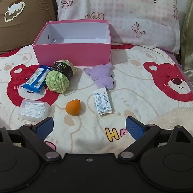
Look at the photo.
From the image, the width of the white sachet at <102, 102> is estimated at 4 centimetres.
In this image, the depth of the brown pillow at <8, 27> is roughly 51 centimetres.
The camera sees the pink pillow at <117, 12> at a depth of 51 centimetres.
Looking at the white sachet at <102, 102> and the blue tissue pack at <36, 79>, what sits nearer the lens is the white sachet.
